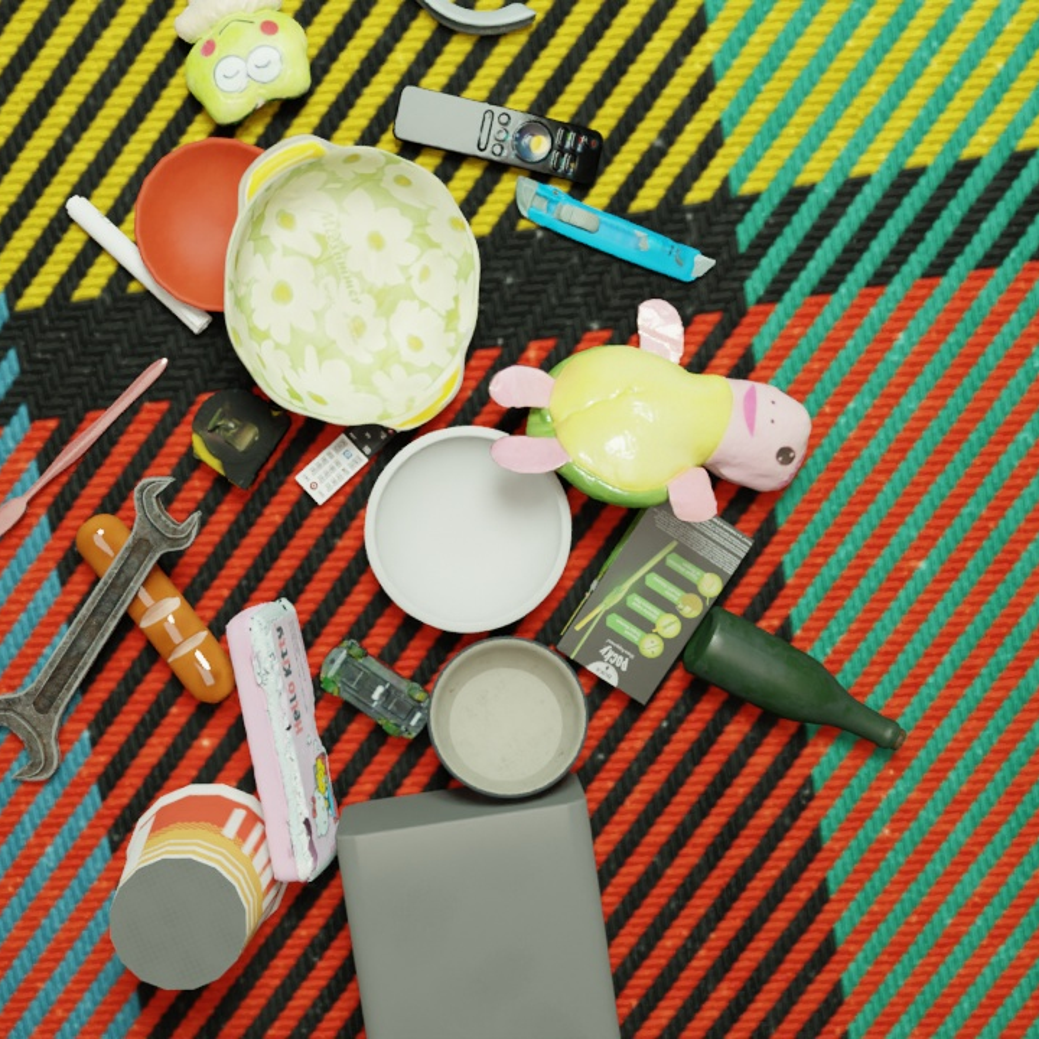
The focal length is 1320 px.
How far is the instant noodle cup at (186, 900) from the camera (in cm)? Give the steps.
Opposite edges: (193, 784), (193, 989)
Real size parallel to the image plane ≈ 14.8 cm
Apparent size = 989 − 784 = 205 px
Distance from the camera = focal length × real size ÷ apparent size = 1320 × 14.8 ÷ 205 = 95.3 cm
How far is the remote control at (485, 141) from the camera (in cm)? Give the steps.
Opposite edges: (397, 110), (600, 158)
Real size parallel to the image plane ≈ 15.2 cm
Apparent size = √((600 − 397)² + (158 − 110)²) = 209 px
Distance from the camera = focal length × real size ÷ apparent size = 1320 × 15.2 ÷ 209 = 96.0 cm
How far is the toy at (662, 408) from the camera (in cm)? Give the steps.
Opposite edges: (499, 371), (798, 471)
Real size parallel to the image plane ≈ 22.5 cm
Apparent size = √((798 − 499)² + (471 − 371)²) = 315 px
Distance from the camera = focal length × real size ÷ apparent size = 1320 × 22.5 ÷ 315 = 94.3 cm
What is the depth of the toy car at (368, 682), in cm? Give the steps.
Opposite edges: (326, 657), (426, 723)
Real size parallel to the image plane ≈ 8.9 cm
Apparent size = √((426 − 326)² + (723 − 657)²) = 120 px
Distance from the camera = focal length × real size ÷ apparent size = 1320 × 8.9 ÷ 120 = 97.9 cm
